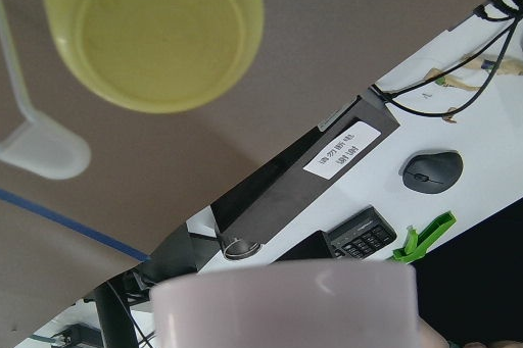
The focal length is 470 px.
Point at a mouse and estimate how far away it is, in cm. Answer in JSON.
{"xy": [430, 172], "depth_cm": 70.6}
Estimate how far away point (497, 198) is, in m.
0.920
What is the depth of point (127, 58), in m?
0.128
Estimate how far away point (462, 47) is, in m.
0.547
